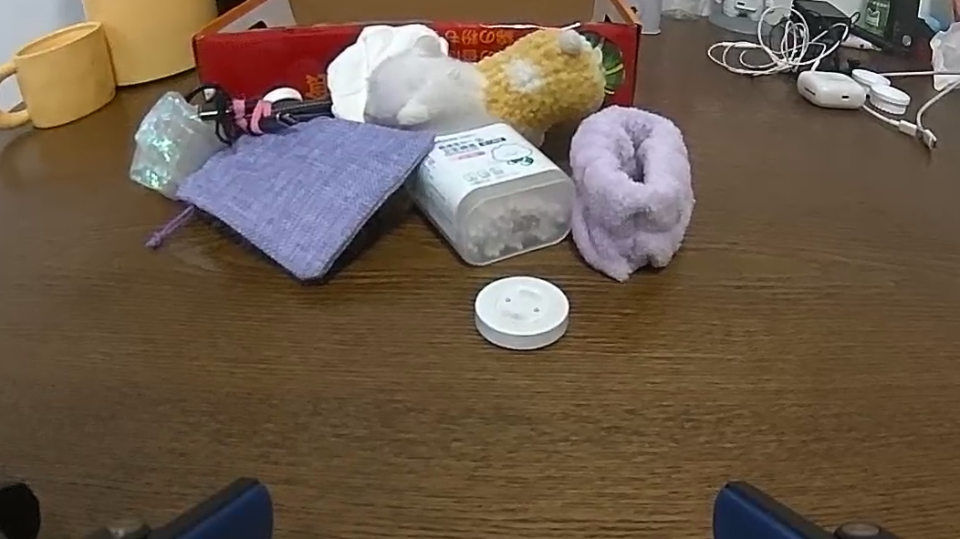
what move in the camera's directions, left/right, up/down and forward/back, gets the red cardboard box @ (282, 36) to where the small white cap @ (520, 312) is?
Right 163 millimetres, down 201 millimetres, back 150 millimetres
From this view, does the small white cap @ (520, 312) appear wider than 20 millimetres?
Yep
Which direction, right or left, would a robot push the small white cap @ (520, 312) to get it to the purple pouch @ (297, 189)?
Left
On the screen, to get to the lilac fuzzy roll, which vertical direction does the red cardboard box @ (282, 36) need to take?
Down
quick one: does the lilac fuzzy roll move right or left to get to the purple pouch?
Left
To get the small white cap @ (520, 312) to the purple pouch, which way does it have to go in the frame: down or up?
Up
